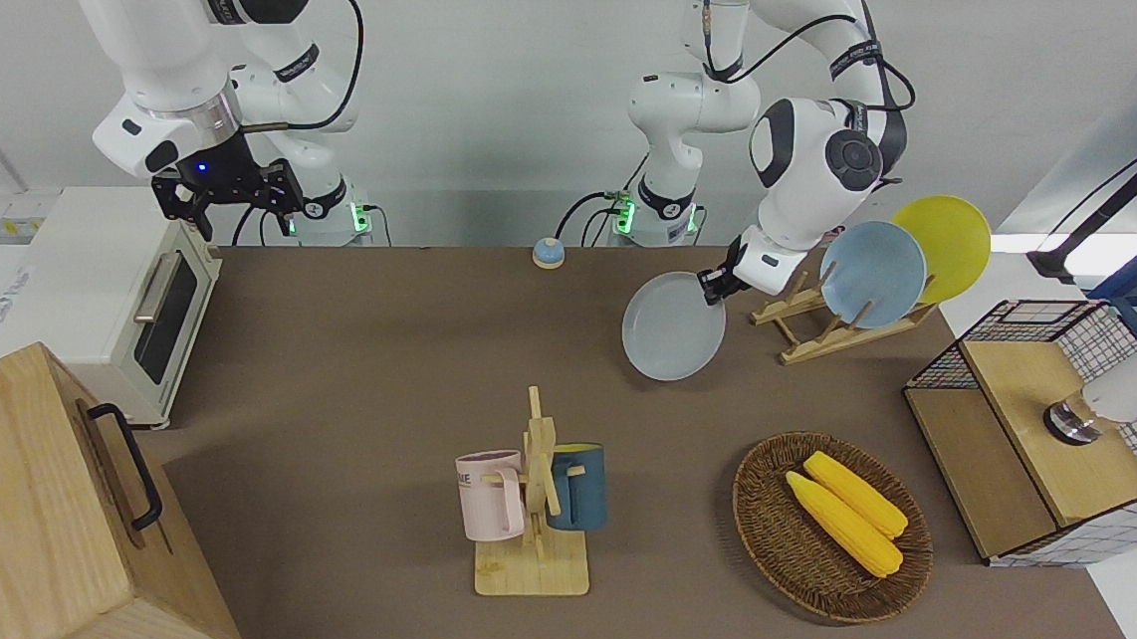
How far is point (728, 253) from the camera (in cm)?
87.9
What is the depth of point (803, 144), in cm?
71.0
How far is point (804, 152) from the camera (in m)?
0.706
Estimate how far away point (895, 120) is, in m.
0.742
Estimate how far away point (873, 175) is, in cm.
67.5
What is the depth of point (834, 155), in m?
0.671
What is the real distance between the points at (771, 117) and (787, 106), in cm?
2.1
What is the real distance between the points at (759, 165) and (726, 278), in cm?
17.9
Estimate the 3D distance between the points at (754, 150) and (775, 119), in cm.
4.9
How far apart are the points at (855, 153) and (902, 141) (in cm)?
12.7
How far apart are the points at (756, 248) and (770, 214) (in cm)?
4.5
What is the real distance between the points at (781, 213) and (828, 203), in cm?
6.3
